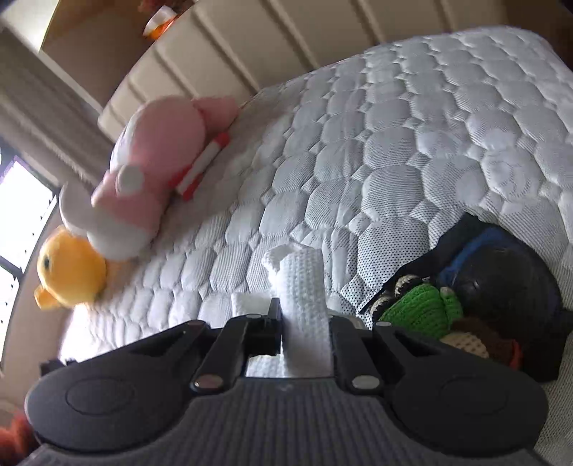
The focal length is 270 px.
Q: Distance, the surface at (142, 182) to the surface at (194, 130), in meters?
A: about 0.170m
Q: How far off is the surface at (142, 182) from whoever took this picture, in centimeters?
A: about 42.6cm
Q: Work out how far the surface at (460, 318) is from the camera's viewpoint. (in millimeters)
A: about 142mm
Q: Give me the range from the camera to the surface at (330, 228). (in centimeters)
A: about 28.7cm
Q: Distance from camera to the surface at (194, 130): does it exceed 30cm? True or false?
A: true
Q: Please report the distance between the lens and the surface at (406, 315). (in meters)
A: about 0.164m
